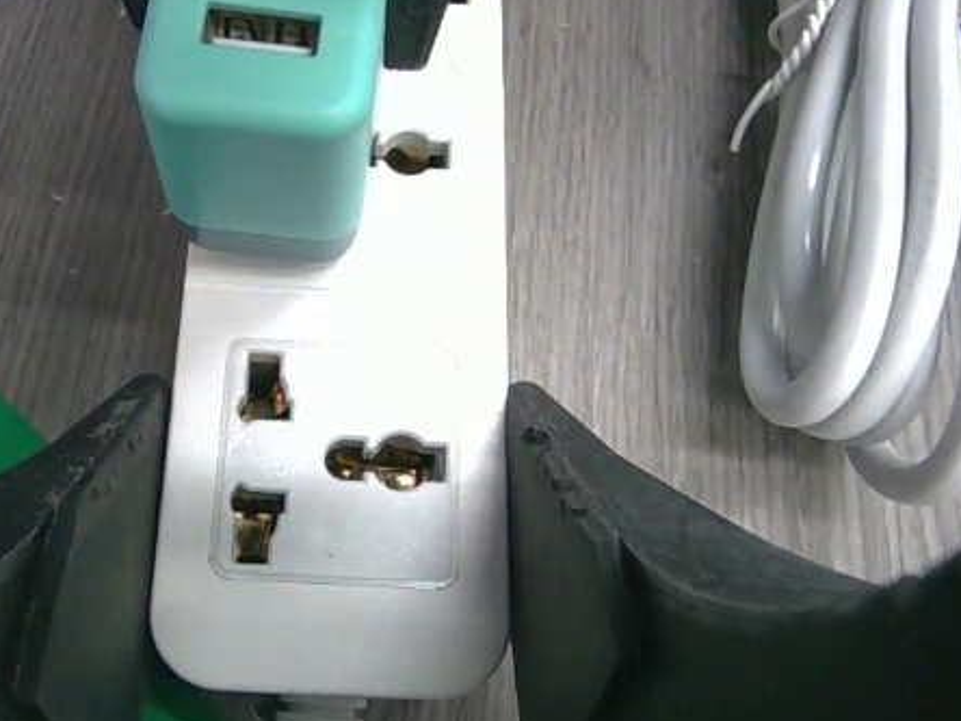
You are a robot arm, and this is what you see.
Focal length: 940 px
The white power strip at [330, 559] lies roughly 3.1 centimeters from the fingertips.
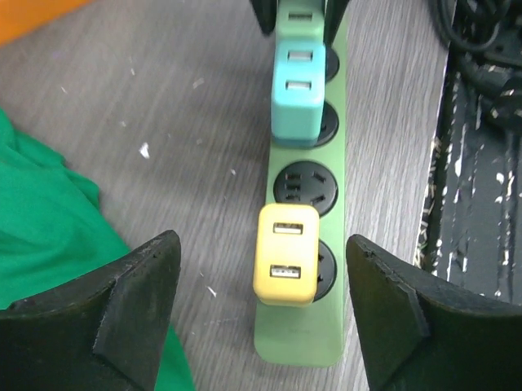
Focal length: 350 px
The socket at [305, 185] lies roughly 6.3 centimeters from the fingertips.
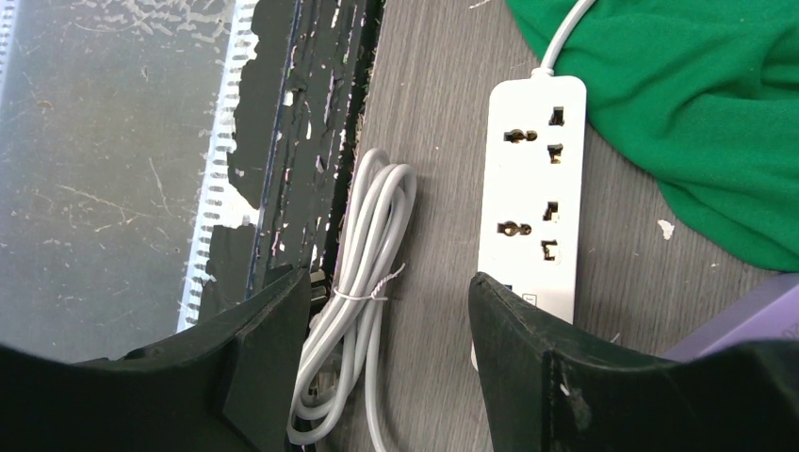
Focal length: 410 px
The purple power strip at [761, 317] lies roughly 16.1 centimeters from the fingertips.
